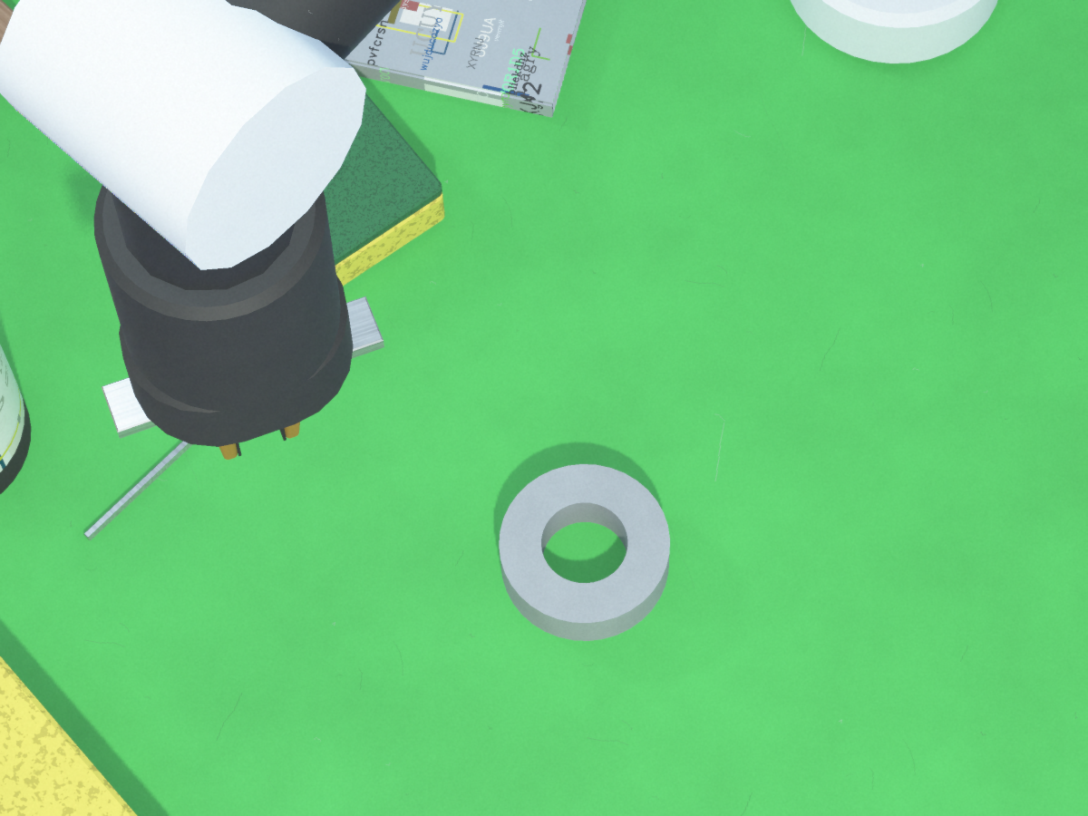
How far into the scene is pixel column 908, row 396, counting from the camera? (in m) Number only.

1.148

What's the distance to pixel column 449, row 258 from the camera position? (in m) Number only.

1.177

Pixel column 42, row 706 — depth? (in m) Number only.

1.065

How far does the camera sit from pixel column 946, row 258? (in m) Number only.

1.172

